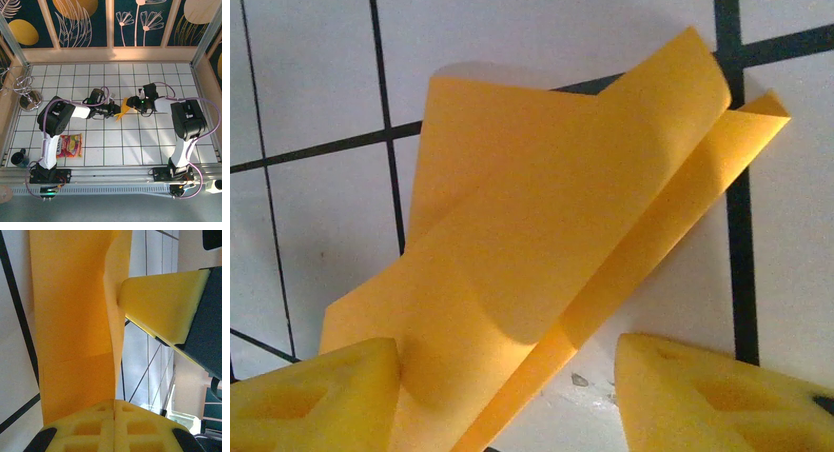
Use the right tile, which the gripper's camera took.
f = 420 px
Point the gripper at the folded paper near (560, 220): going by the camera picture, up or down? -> up
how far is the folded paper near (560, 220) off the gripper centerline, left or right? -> right 1.0 cm
